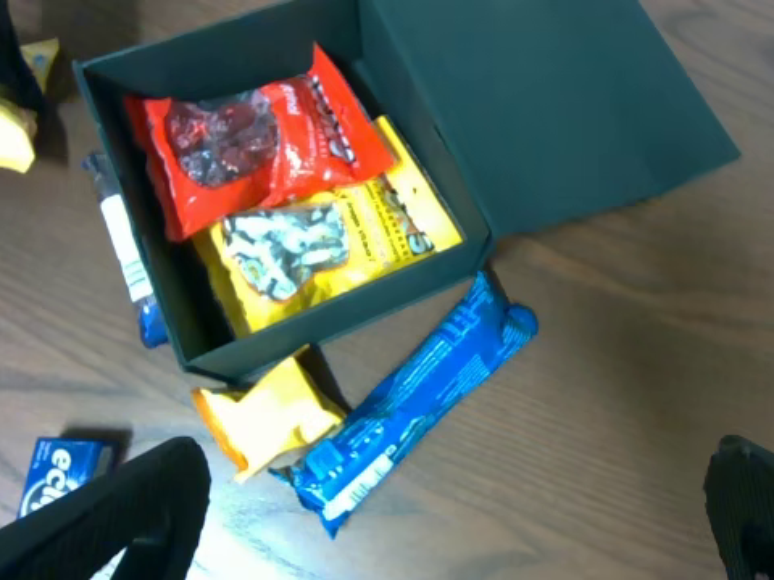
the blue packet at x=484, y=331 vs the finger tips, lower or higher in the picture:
higher
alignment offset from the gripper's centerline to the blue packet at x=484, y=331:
1.9 centimetres right, then 8.4 centimetres down
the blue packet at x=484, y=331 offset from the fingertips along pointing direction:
20.5 centimetres
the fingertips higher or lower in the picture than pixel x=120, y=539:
higher
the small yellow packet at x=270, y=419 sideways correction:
10.6 centimetres left
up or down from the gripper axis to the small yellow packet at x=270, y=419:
down
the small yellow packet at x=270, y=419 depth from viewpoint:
30.4 centimetres
